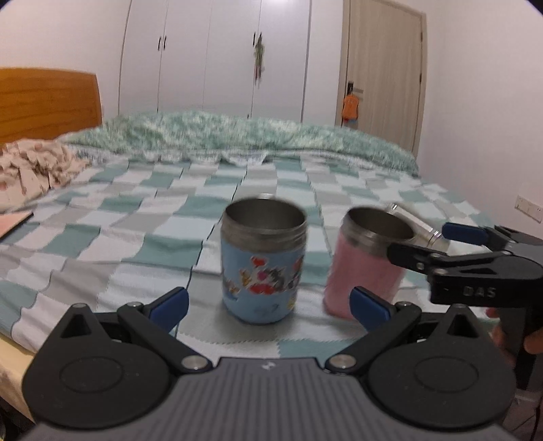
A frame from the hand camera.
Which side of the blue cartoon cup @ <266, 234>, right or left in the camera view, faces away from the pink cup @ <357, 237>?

left

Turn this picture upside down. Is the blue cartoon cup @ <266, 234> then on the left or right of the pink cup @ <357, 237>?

right

